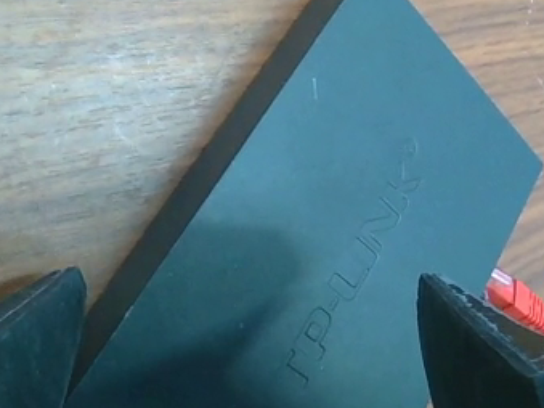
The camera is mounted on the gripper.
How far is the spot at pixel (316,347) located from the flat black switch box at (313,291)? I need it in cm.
1.6 cm
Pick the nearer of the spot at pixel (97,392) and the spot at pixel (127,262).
the spot at pixel (97,392)
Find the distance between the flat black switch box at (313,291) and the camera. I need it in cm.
17.3 cm
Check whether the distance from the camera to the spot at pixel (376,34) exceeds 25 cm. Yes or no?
no
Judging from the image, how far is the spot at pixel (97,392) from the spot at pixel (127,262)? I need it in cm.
3.7 cm
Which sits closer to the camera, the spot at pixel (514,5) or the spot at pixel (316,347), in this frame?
the spot at pixel (316,347)
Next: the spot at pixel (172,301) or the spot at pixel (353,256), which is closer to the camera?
the spot at pixel (172,301)
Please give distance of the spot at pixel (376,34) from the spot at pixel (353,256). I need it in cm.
6.5 cm
